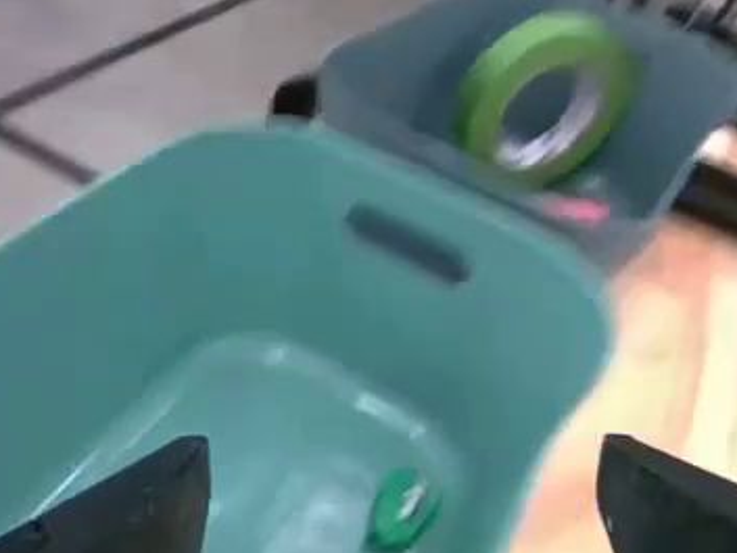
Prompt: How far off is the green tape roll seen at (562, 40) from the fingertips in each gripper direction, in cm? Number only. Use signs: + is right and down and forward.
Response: (12.3, -9.2, 36.2)

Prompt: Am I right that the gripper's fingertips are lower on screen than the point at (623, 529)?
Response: no

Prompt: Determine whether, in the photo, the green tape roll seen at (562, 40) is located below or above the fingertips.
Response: above

